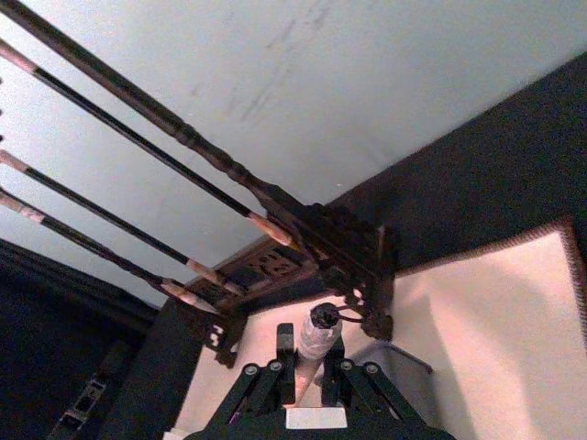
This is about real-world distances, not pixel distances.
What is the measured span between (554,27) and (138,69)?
39.0 cm

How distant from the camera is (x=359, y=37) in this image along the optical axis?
31.3cm

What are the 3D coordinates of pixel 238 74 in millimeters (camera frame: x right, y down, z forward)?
(-54, -152, 374)

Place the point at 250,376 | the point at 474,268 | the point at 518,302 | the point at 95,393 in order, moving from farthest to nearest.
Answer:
the point at 95,393 > the point at 474,268 > the point at 518,302 > the point at 250,376

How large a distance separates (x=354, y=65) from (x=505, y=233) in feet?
0.651

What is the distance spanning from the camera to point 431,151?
0.363 m

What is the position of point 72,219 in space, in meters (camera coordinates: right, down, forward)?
(-0.456, -0.002, 0.749)

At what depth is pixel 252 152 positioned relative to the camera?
1.515ft

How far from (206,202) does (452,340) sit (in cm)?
43.1

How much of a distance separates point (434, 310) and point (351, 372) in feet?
0.467

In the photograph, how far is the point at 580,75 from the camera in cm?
26.4

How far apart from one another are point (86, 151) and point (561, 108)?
0.583 metres

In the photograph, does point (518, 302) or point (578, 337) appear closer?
point (578, 337)

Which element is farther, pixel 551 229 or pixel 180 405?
pixel 180 405

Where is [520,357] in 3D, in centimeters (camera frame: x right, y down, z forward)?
(12.4, 7.5, 19.4)

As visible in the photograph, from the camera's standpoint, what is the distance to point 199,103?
417 millimetres

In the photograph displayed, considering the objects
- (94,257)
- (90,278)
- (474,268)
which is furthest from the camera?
(90,278)

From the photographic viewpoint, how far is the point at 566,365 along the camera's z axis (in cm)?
17.6

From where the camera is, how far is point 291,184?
0.493m

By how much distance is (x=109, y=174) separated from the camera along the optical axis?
0.580 m

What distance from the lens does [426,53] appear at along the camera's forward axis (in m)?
0.310

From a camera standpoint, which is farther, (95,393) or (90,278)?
(90,278)

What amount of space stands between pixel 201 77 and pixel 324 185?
19.9 centimetres
